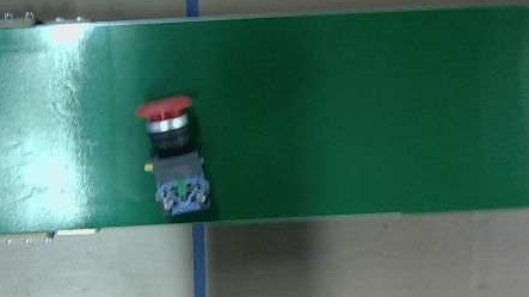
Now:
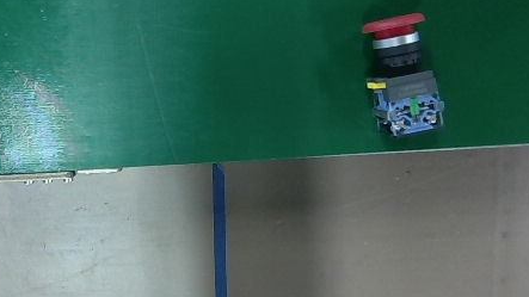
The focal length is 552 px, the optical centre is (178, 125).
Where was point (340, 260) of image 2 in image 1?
out of view
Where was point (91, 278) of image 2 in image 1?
out of view
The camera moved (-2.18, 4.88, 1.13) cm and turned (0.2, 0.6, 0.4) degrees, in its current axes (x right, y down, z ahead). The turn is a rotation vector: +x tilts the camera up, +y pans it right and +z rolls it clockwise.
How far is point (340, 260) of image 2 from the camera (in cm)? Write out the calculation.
Same point in image 1: out of view, so can't triangulate
Depth ≈ 47.7 cm
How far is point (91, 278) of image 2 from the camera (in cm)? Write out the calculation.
Same point in image 1: out of view, so can't triangulate
Depth ≈ 47.7 cm
